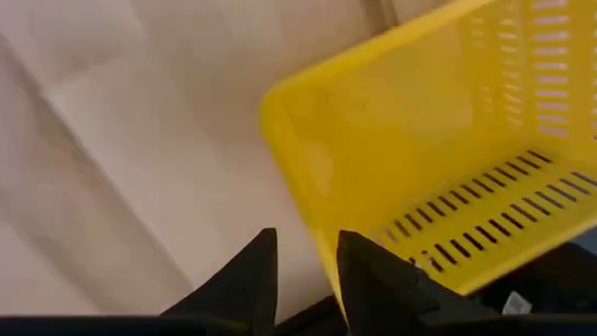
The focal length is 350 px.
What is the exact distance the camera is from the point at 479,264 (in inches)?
6.29

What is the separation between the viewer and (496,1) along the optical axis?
176mm

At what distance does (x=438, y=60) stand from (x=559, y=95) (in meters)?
0.063

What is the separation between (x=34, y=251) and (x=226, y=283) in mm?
157

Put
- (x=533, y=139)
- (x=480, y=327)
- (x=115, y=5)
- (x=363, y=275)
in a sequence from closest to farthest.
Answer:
1. (x=480, y=327)
2. (x=363, y=275)
3. (x=115, y=5)
4. (x=533, y=139)

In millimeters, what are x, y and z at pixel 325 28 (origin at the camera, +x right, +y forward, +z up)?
(13, 170, 66)

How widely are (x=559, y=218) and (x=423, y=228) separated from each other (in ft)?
0.191

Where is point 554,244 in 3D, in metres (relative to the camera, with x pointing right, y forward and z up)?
(0.112, 0.158, -0.033)

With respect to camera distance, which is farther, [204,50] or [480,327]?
[204,50]

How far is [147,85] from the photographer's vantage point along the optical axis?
0.156m

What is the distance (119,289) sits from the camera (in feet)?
0.620

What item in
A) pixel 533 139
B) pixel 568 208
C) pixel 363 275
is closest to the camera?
pixel 363 275

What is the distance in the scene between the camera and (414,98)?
0.186 metres

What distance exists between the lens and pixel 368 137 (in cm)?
18.6

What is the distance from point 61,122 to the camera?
0.151 meters

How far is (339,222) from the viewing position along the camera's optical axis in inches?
7.66

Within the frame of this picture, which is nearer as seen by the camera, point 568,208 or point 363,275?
point 363,275

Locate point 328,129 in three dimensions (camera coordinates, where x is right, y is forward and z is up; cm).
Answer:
(1.5, 17.9, 1.9)

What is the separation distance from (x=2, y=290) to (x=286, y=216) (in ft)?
0.505

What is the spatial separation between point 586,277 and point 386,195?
3.62 inches

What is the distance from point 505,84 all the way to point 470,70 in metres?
0.022

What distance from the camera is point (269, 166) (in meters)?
0.187

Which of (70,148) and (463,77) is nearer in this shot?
(70,148)
